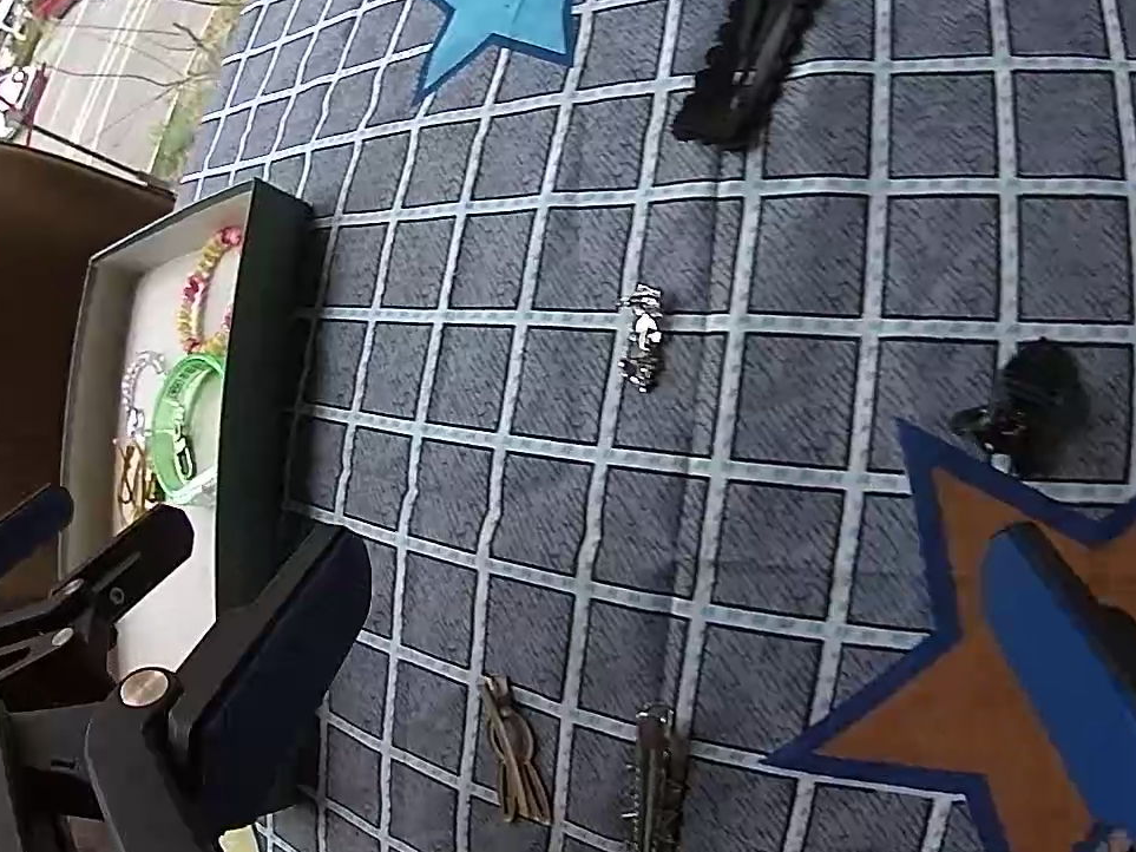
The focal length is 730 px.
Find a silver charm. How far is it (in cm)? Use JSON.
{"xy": [643, 338], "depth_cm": 22.8}
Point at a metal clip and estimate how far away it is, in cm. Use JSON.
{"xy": [655, 790], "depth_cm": 18.4}
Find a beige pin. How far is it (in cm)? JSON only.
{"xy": [513, 748], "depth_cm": 20.9}
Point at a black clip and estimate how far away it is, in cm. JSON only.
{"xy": [753, 52], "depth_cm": 23.4}
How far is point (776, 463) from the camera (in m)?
0.202
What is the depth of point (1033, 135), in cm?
19.3
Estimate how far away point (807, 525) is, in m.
0.195
